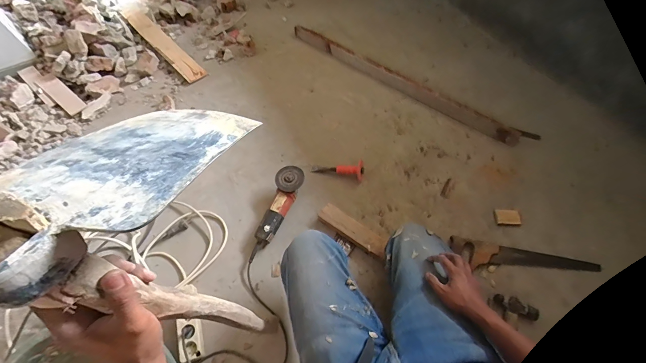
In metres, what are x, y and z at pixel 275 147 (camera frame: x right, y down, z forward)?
(-0.188, -0.135, 1.181)

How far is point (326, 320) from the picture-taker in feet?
1.96

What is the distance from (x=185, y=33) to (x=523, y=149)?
1738 mm

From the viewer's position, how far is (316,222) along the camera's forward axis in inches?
39.87

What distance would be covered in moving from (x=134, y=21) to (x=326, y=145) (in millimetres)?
1327

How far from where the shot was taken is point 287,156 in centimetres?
116.6

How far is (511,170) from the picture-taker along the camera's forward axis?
109.2 cm

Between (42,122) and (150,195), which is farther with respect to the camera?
(42,122)

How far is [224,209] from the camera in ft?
3.44

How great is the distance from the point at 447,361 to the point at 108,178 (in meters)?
0.57

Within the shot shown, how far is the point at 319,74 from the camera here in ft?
4.74

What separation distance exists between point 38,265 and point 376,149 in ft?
3.51

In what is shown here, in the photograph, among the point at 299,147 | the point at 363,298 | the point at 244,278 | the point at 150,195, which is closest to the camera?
the point at 150,195

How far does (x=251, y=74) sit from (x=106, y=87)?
671mm

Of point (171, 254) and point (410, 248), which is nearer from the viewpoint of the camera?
point (410, 248)

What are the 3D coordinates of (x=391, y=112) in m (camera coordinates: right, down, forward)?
(0.293, -0.293, 1.267)

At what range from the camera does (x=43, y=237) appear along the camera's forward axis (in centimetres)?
20.0

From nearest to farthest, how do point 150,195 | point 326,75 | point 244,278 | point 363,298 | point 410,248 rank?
point 150,195 → point 363,298 → point 410,248 → point 244,278 → point 326,75

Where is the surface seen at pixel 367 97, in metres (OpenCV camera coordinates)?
(0.197, -0.370, 1.312)

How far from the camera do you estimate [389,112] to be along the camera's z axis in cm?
126.9

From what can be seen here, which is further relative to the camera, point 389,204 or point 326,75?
point 326,75

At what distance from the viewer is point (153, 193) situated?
0.760 ft

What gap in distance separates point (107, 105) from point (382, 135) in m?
1.24
